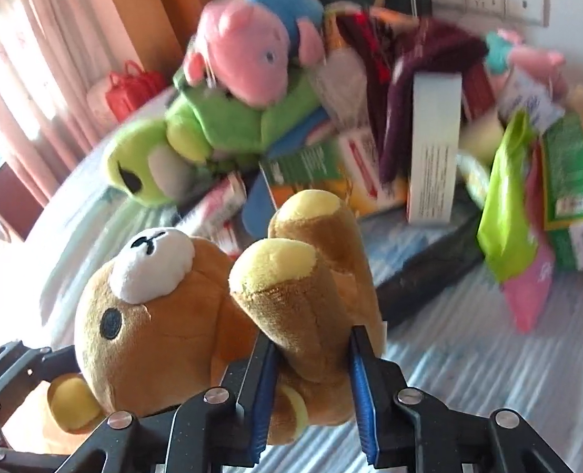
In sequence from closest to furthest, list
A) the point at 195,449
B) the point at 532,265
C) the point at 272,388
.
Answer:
the point at 195,449
the point at 272,388
the point at 532,265

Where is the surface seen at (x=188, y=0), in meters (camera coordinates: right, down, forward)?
(-0.303, -0.665, 0.704)

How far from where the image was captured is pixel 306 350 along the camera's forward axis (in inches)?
3.91

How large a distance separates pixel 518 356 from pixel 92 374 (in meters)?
0.254

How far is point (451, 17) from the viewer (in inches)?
19.04

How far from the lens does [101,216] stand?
42.3 cm

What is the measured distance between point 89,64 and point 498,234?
1.723m

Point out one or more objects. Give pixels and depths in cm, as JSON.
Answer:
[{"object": "red bag", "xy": [131, 93], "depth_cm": 82.0}, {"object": "green packet", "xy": [510, 196], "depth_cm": 16.3}, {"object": "green carton", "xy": [575, 191], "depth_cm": 16.6}, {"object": "pig", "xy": [252, 54], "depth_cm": 25.1}, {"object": "frog", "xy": [194, 138], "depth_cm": 30.9}]

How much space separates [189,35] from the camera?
0.799 metres

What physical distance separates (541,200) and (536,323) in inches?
3.79

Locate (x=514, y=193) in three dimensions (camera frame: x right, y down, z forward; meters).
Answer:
(0.136, -0.028, 0.164)

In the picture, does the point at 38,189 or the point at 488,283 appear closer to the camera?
the point at 488,283

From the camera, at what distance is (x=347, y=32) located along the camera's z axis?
280 mm

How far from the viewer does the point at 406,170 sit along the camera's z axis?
27.0cm

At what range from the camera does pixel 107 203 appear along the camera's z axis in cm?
43.7

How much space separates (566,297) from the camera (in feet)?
0.624
